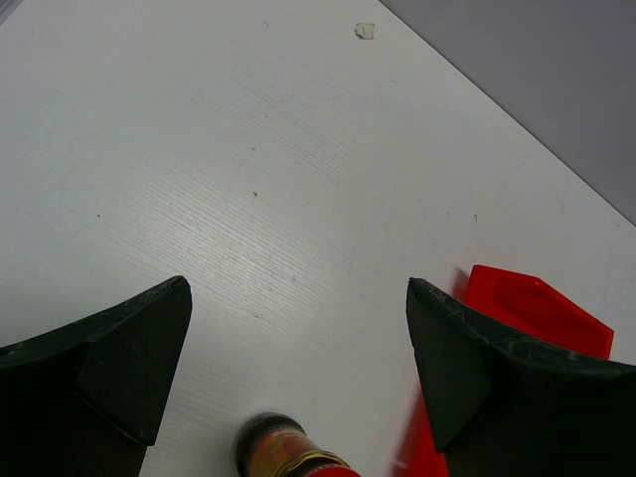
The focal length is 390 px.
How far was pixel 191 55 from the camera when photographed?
37.3 cm

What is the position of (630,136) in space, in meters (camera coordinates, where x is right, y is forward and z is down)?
(0.413, 0.498, -0.136)

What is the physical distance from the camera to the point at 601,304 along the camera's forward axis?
57.6 centimetres

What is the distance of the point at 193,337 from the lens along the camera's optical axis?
1.129 ft

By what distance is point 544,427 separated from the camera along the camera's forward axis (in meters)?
0.06

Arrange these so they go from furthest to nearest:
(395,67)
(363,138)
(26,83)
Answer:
(395,67)
(363,138)
(26,83)

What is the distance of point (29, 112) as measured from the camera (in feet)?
1.03

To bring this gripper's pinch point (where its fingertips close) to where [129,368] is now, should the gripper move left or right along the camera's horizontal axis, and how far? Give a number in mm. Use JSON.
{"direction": "left", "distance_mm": 42}

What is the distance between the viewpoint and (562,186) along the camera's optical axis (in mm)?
571

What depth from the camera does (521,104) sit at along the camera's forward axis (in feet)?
1.71

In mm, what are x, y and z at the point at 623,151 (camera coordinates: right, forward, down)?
(422, 520, -122)

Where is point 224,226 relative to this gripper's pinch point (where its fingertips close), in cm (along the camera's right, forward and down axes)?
(-7.6, 21.7, -3.2)

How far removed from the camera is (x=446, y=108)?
0.50 m

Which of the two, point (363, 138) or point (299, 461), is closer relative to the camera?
point (299, 461)

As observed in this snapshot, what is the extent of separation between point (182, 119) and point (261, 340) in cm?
22.0

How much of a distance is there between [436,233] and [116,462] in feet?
1.40

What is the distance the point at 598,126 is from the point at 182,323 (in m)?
0.58

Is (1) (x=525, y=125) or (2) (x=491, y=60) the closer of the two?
(2) (x=491, y=60)

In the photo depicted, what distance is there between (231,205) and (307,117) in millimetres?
129

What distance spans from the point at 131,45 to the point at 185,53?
0.05 metres

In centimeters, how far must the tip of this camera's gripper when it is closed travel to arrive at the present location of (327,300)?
25.5

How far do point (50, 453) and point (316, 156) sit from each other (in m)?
0.37

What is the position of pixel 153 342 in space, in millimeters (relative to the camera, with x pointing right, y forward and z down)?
(-47, 116, 30)

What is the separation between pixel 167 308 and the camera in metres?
0.13

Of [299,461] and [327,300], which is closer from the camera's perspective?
[299,461]

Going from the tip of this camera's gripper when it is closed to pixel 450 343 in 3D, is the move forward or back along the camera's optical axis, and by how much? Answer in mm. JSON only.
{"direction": "back", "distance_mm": 48}

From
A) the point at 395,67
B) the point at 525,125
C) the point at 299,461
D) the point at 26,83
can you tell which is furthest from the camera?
the point at 525,125
